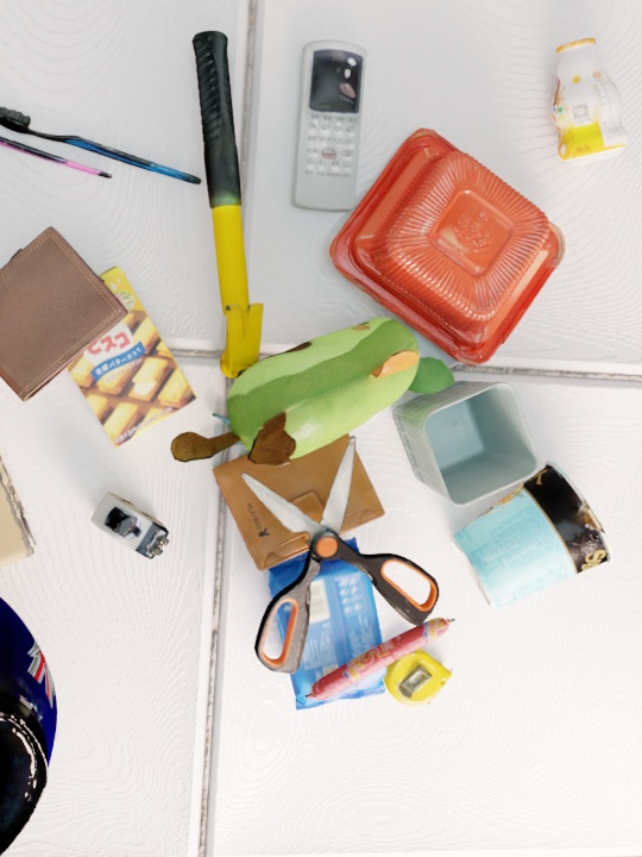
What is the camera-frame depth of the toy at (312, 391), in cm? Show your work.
Edge pixels: (175, 459), (419, 343)
Real size across the line of sight ≈ 22.8 cm
Apparent size = √((419 - 175)² + (459 - 343)²) = 270 px
Focal length ≈ 1090 px
Depth = focal length × real size / apparent size = 1090 × 22.8 / 270 = 92.0 cm
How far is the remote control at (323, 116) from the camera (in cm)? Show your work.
Edge pixels: (333, 41), (323, 211)
Real size across the line of sight ≈ 15.5 cm
Apparent size = √((333 - 323)² + (211 - 41)²) = 170 px
Depth = focal length × real size / apparent size = 1090 × 15.5 / 170 = 99.4 cm
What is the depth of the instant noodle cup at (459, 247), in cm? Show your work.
Edge pixels: (369, 188), (529, 307)
Real size across the line of sight ≈ 17.9 cm
Apparent size = √((529 - 369)² + (307 - 188)²) = 199 px
Depth = focal length × real size / apparent size = 1090 × 17.9 / 199 = 98.0 cm
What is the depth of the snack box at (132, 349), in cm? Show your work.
Edge pixels: (101, 274), (182, 408)
Real size across the line of sight ≈ 14.0 cm
Apparent size = √((182 - 101)² + (408 - 274)²) = 157 px
Depth = focal length × real size / apparent size = 1090 × 14.0 / 157 = 97.2 cm
